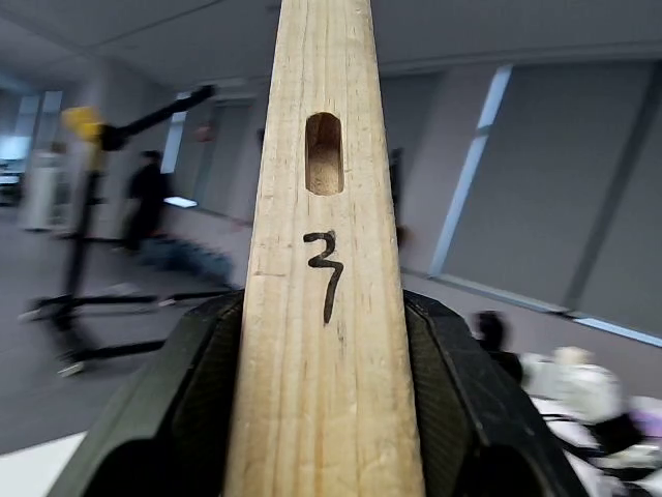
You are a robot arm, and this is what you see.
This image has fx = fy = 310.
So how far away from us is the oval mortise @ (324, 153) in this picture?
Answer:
10.4 cm.
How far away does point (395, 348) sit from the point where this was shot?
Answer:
7.3 cm.
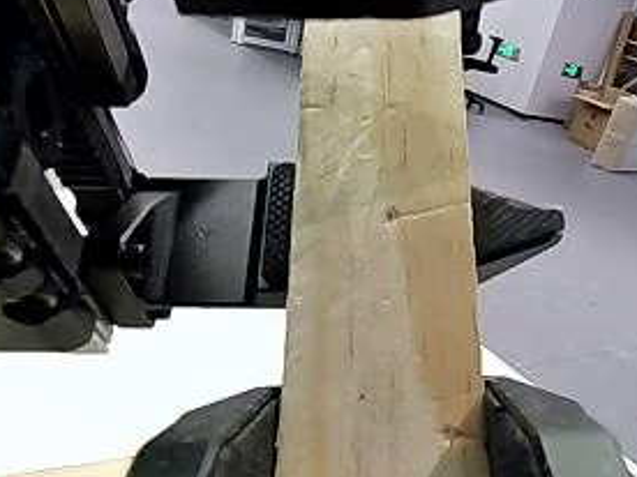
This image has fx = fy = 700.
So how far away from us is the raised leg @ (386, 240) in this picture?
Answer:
11.2 cm.
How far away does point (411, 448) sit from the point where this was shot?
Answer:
9.3 cm.
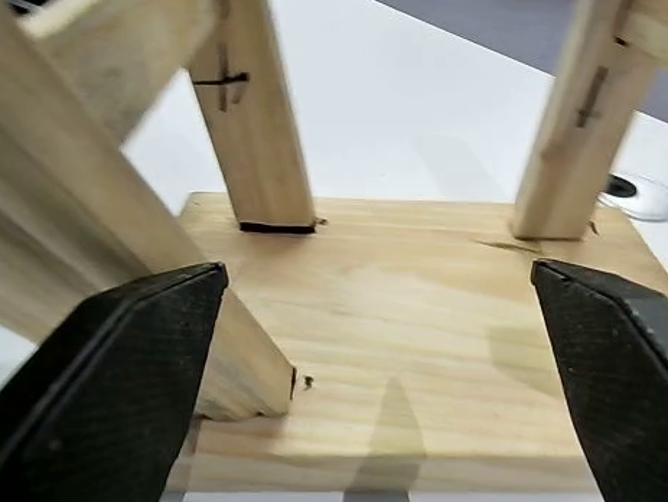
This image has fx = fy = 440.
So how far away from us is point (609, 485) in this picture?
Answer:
6.6 cm.
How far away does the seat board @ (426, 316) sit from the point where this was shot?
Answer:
18.0 cm.
